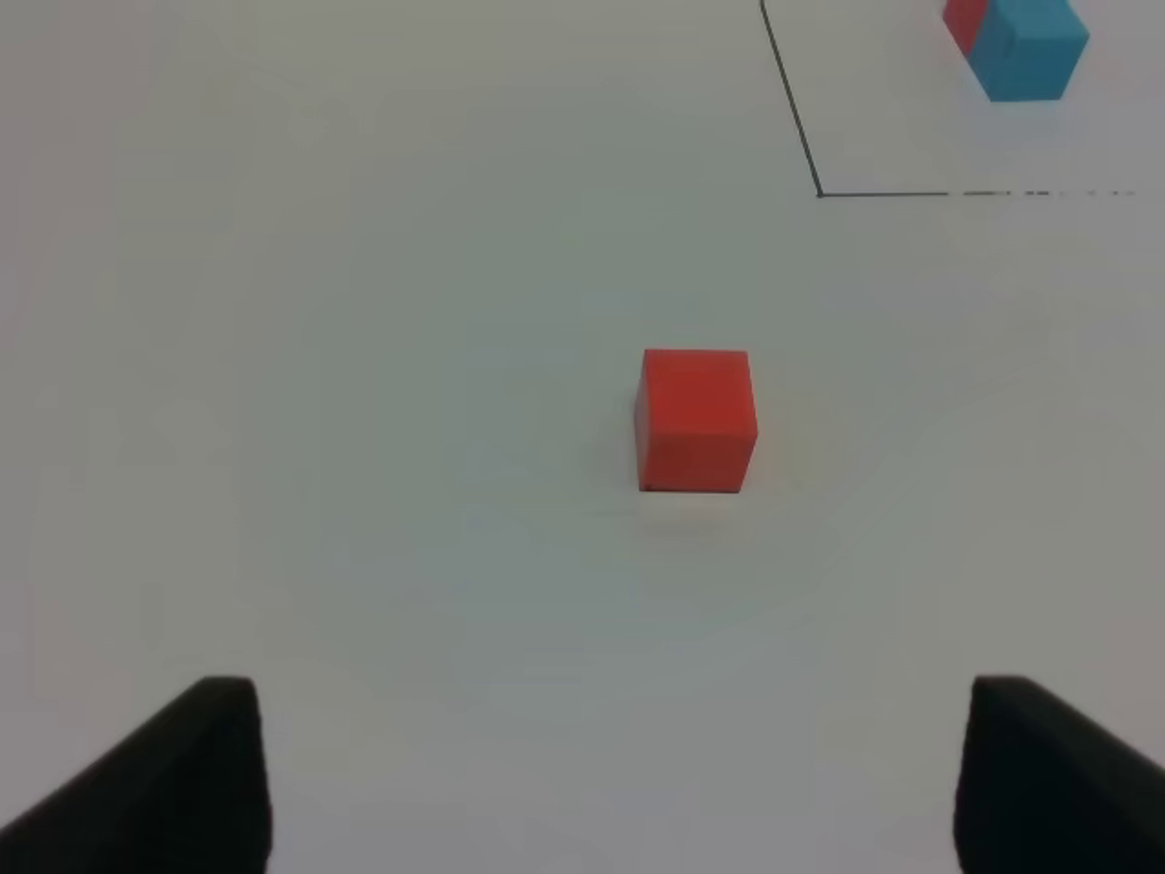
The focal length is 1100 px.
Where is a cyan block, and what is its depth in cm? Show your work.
Location: (1029, 46)
Edge pixels: (971, 50), (1082, 50)
Size in the image = 1082 - 971 = 111 px
True size: about 5.5 cm
Depth = focal length * true size / size in the image = 1100 * 5.5 / 111 = 54.5 cm
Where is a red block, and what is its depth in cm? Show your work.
Location: (694, 405)
Edge pixels: (696, 352), (696, 490)
Size in the image = 490 - 352 = 138 px
True size: about 5.0 cm
Depth = focal length * true size / size in the image = 1100 * 5.0 / 138 = 39.9 cm
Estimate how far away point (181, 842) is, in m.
0.105
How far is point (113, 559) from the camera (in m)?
0.370
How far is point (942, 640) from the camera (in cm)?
37.4
